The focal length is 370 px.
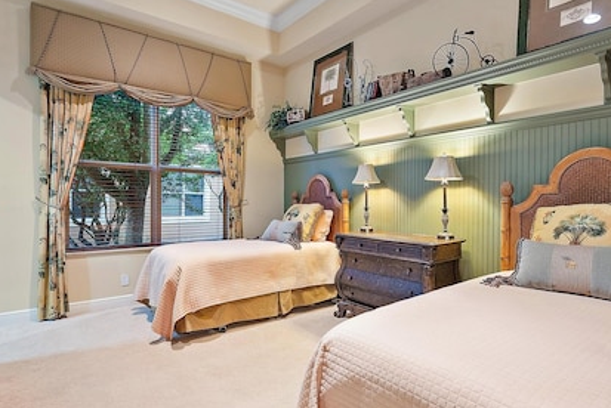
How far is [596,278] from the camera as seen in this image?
180 centimetres

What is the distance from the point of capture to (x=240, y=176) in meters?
4.82

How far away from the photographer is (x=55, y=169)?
11.6 ft

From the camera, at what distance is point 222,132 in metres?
4.68

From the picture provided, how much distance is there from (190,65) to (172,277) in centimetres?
266

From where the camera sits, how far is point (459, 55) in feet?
10.6

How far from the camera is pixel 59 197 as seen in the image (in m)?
3.55

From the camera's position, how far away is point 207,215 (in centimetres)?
470

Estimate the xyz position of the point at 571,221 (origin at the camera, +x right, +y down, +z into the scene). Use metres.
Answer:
(1.50, 0.10, 2.16)

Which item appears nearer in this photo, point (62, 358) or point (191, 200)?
point (62, 358)

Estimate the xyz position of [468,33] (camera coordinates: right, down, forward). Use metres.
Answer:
(1.33, -1.40, 3.14)

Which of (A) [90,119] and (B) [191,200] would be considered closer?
(A) [90,119]

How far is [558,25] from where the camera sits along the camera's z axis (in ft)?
8.57

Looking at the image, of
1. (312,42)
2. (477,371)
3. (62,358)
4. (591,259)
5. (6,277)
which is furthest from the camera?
(312,42)

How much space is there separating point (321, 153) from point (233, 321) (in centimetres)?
231

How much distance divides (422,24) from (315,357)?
328cm

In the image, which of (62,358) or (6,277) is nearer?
(62,358)

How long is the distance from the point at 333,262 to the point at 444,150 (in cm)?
155

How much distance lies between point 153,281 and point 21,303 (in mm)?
1304

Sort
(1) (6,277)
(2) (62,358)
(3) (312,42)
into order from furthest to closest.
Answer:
(3) (312,42) > (1) (6,277) > (2) (62,358)

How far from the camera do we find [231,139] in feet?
15.6

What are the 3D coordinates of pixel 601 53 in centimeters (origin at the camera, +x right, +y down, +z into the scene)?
(172, -88, 225)

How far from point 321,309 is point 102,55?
3.49m
